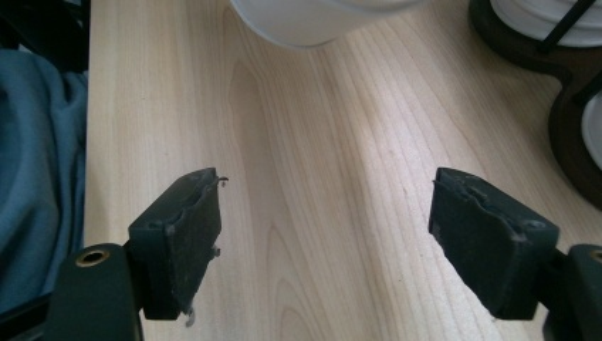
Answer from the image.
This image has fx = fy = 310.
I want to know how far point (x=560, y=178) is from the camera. approx. 16.7 cm
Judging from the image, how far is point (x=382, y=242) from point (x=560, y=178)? approx. 10.2 cm
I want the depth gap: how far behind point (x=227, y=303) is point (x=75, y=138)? approx. 5.3 cm
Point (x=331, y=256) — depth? approx. 17.2 cm
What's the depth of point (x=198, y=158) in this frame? approx. 20.8 cm
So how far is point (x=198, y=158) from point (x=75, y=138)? approx. 10.0 cm
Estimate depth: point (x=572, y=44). approx. 17.4 cm
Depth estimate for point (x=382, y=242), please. approx. 17.0 cm
